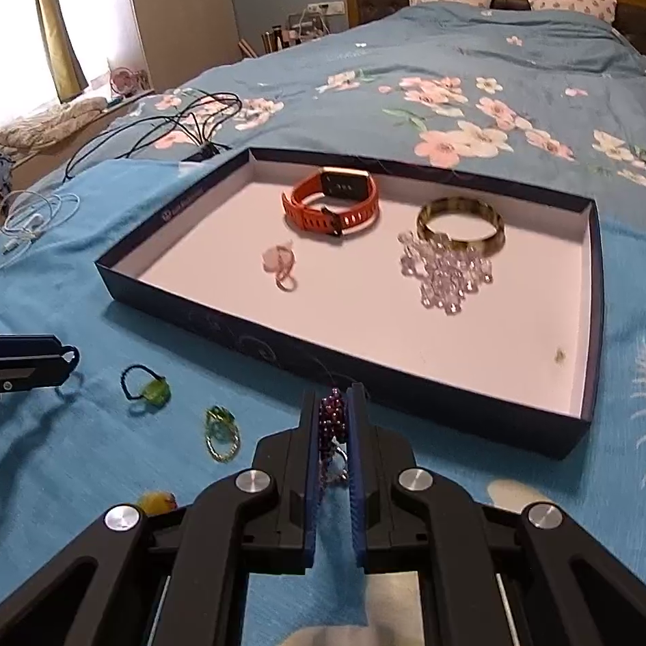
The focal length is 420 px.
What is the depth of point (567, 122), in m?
0.690
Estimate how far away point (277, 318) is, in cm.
24.1
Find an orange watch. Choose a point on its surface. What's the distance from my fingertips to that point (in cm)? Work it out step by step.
Where the fingertips would meet: at (332, 413), depth ≈ 12.9 cm
Orange watch: at (340, 183), depth ≈ 32.1 cm
Ahead = object depth - fingertip depth = 32.1 - 12.9 = 19.2 cm
Right of the fingertips ≈ 0.8 cm
Down from the fingertips ≈ -12.6 cm
Distance = √(ahead² + right² + down²) = √(19.2² + 0.8² + (-12.6)²) = 23.0 cm
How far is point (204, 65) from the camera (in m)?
2.408
